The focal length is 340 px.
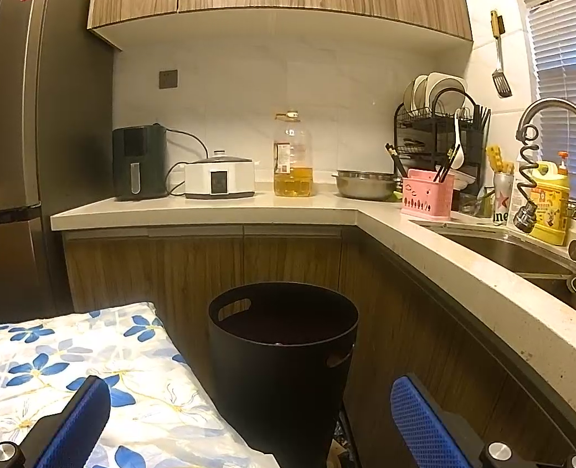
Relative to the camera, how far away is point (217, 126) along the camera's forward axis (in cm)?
146.1

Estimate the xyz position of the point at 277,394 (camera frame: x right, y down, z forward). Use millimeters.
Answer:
(-11, 202, 400)

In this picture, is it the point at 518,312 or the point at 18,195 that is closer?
the point at 518,312

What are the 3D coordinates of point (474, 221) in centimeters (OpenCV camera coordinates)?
(59.5, -6.0, 97.9)

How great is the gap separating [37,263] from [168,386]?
76.1cm

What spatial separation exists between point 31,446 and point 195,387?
40.0 cm

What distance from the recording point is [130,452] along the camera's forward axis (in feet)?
0.892

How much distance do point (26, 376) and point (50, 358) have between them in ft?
0.210

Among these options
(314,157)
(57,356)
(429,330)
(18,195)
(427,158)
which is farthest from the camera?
(314,157)

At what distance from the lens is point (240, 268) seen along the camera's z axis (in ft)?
3.367

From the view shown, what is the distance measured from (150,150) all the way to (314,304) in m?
1.008

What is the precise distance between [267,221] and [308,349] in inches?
24.79

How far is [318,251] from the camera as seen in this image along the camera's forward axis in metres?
1.038

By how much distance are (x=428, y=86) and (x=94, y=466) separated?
142.0cm

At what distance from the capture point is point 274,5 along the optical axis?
1.051m

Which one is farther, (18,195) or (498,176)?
(498,176)

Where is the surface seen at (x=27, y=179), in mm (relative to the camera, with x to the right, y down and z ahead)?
(-759, -198, 798)

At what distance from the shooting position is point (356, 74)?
1468mm

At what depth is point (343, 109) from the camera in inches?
59.07

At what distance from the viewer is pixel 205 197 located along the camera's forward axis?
1.205 metres

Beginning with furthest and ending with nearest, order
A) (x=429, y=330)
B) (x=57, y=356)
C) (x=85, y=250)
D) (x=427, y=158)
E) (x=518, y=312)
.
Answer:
(x=427, y=158)
(x=85, y=250)
(x=429, y=330)
(x=57, y=356)
(x=518, y=312)

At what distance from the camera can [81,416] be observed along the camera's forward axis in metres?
0.075

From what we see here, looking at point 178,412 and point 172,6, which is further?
point 172,6
